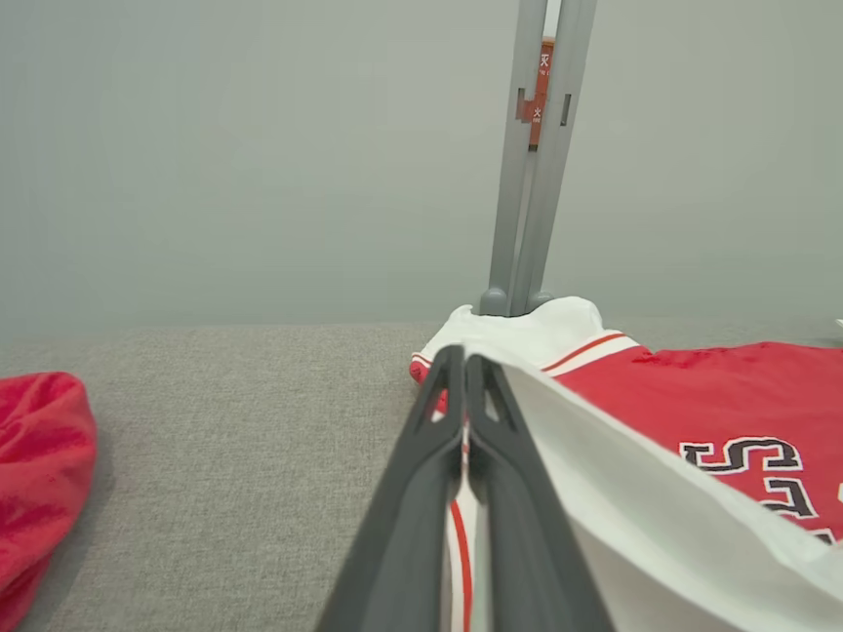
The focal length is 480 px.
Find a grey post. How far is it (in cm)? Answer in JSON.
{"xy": [533, 157], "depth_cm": 59.9}
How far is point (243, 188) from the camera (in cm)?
57.1
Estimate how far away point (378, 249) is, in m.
0.636
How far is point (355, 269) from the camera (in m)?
0.649
